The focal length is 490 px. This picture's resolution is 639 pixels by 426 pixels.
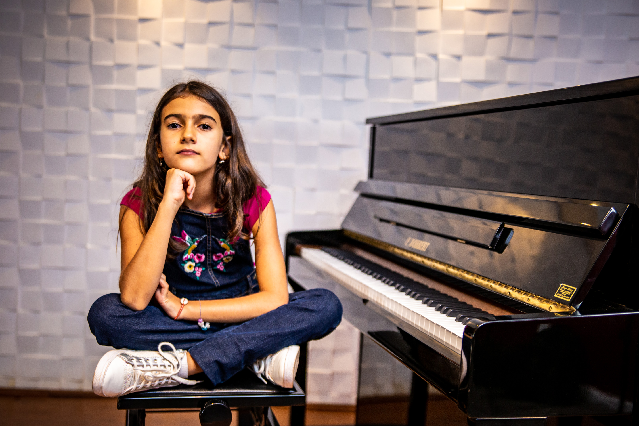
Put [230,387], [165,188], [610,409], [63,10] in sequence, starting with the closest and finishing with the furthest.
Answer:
1. [610,409]
2. [230,387]
3. [165,188]
4. [63,10]

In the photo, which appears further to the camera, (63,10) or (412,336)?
(63,10)

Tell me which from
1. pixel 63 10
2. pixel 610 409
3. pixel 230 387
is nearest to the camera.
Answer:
pixel 610 409

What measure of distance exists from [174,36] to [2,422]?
6.50 feet

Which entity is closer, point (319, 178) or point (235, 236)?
point (235, 236)

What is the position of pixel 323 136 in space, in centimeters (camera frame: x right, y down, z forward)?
(2, -39, 254)

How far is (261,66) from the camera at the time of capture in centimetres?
247

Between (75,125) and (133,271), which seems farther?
(75,125)

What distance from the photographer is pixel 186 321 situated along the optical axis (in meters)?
1.30

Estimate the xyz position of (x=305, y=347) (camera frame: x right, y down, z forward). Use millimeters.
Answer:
(-48, 478, 1748)

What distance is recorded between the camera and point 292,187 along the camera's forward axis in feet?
8.39

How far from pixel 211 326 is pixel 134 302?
8.8 inches

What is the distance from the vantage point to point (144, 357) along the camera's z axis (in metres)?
1.10

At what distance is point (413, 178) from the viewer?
178cm

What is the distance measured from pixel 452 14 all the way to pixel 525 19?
0.38m

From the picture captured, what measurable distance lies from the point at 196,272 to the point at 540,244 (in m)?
0.93

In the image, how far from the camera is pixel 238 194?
151 centimetres

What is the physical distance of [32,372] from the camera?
254 centimetres

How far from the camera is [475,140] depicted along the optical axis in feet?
4.83

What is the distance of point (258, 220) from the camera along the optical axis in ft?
4.95

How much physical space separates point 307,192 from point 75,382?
5.12 ft

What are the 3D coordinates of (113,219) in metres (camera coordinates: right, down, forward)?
(-1.05, 0.04, 2.51)

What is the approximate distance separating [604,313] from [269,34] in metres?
2.05
